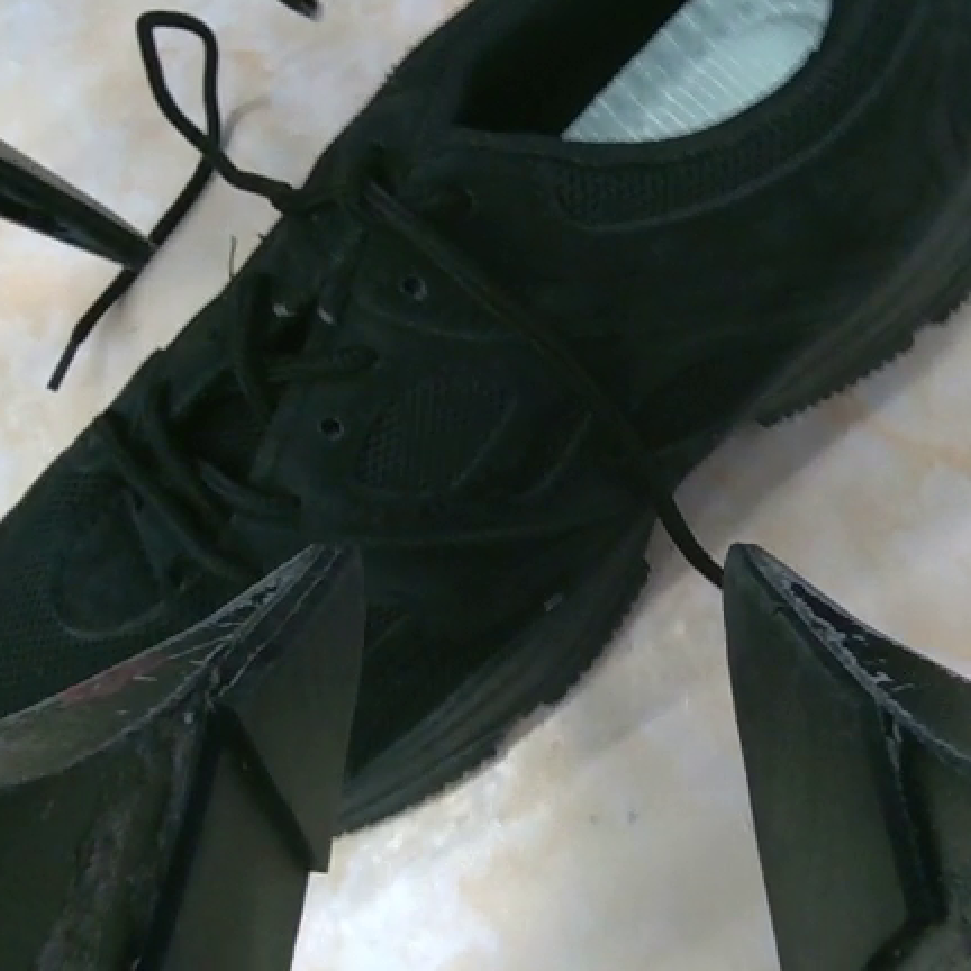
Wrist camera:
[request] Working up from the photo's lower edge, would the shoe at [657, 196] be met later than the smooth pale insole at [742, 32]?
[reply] no
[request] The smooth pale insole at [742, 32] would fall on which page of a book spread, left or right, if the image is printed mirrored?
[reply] left
